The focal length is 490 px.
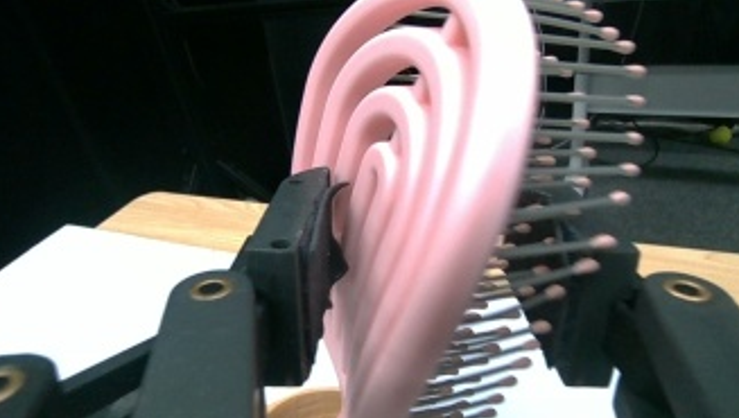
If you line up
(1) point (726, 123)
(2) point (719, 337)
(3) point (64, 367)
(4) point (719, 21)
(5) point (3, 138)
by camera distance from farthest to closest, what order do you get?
(1) point (726, 123)
(4) point (719, 21)
(5) point (3, 138)
(3) point (64, 367)
(2) point (719, 337)

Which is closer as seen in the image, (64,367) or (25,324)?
(64,367)

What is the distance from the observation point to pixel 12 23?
1080 millimetres

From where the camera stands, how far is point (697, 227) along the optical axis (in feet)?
4.445

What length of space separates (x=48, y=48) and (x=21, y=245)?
0.467m

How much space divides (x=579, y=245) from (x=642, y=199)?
5.369 feet

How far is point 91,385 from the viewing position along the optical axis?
0.214 feet

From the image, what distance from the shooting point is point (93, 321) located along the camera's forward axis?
0.373m

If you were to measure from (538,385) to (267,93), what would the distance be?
121.4 centimetres

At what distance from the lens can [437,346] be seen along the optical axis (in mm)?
71

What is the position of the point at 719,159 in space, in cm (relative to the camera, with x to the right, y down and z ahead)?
(117.7, -16.7, 160.5)

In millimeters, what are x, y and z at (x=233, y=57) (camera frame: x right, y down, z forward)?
(-364, -409, 1320)

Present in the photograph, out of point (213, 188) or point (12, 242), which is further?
point (213, 188)

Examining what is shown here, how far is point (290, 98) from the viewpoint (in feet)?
4.542

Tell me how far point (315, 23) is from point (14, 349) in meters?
1.231

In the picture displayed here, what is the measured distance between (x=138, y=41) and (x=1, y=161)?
1.460 ft

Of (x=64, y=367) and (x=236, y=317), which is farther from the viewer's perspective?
(x=64, y=367)

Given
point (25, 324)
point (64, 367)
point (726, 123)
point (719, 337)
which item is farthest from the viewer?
point (726, 123)

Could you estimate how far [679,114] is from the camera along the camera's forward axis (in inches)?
55.70

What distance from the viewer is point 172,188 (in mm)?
1525

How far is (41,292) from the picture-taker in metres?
0.414

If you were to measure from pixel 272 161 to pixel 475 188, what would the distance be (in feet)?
4.752

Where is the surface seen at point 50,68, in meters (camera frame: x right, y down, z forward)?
(-0.754, -0.333, 1.166)
